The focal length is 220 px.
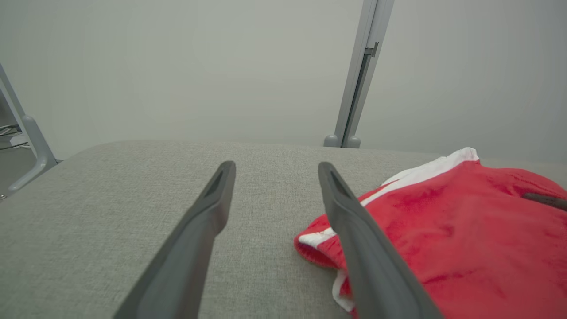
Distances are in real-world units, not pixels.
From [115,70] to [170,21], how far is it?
0.713 feet

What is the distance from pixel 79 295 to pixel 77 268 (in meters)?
0.03

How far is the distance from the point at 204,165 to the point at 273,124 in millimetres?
388

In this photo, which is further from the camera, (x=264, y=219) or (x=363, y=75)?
(x=363, y=75)

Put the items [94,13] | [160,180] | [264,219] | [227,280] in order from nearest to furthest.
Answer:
1. [227,280]
2. [264,219]
3. [160,180]
4. [94,13]

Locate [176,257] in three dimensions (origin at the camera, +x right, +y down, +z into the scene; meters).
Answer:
(-0.031, 0.030, 0.062)

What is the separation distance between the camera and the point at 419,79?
1.883ft

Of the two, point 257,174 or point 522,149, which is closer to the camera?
point 257,174

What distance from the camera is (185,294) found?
0.06 meters

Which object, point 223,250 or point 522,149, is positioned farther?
point 522,149

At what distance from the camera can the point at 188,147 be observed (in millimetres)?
341

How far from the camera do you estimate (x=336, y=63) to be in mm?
560

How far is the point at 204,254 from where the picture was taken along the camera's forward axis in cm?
7.0

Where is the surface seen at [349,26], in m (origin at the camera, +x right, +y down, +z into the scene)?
(0.159, -0.301, 0.514)

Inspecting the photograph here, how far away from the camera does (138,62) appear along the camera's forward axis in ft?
1.86

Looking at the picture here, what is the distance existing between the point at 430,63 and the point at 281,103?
1.312 ft

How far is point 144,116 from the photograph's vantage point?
653 mm

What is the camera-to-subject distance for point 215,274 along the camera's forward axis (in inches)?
6.48

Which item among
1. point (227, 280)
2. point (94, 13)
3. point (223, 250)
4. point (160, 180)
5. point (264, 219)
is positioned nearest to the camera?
point (227, 280)

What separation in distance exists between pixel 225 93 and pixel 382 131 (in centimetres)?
47.5

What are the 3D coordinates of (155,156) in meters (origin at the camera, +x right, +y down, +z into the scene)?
(-0.183, 0.004, 0.312)

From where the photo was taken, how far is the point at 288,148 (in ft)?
1.15

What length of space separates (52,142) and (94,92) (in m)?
0.29
